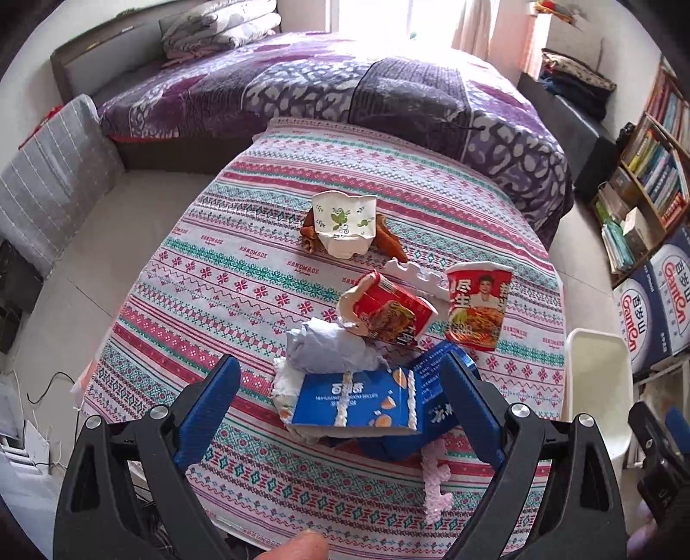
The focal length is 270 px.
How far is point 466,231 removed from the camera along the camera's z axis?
1.175ft

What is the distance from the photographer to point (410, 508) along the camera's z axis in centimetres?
18.7

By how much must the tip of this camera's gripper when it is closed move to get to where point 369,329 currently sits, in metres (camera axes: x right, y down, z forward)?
(0.026, 0.003, 0.096)

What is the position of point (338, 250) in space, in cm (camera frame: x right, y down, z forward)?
(-0.2, -4.1, 31.6)

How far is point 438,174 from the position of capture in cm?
42.0

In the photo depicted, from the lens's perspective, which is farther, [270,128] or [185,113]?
[185,113]

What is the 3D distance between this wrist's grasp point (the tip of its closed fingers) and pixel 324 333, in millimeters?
98

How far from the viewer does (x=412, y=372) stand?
0.214 m

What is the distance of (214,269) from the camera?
318mm

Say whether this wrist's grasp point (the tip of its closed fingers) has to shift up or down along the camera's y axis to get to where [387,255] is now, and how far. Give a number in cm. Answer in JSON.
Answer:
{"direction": "up", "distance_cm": 7.2}

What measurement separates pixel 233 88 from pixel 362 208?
0.556 m

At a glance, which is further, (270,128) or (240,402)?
(270,128)

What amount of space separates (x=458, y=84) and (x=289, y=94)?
0.465 metres

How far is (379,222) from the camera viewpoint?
34.0cm

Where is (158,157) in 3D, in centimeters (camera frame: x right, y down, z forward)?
(-72.1, -50.9, 77.9)

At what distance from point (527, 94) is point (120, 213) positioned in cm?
267.0

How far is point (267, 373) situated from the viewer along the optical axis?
25.7 centimetres

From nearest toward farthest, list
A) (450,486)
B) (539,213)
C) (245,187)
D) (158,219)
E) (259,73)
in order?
1. (450,486)
2. (245,187)
3. (539,213)
4. (259,73)
5. (158,219)

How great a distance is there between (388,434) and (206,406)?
0.148 meters

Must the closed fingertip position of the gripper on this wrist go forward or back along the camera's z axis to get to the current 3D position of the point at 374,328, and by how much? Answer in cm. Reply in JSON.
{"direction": "forward", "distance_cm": 9.4}

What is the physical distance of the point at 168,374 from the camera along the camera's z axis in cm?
24.7

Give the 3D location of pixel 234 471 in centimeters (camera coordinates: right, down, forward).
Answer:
(-10.6, 18.6, 20.3)

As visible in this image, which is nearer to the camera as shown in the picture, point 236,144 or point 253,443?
point 253,443

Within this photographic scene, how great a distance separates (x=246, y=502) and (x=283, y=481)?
0.049 meters

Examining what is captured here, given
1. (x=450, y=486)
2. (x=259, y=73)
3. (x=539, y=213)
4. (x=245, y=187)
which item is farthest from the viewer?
(x=259, y=73)

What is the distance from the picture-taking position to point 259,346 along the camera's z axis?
0.272 m

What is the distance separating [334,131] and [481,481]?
624 millimetres
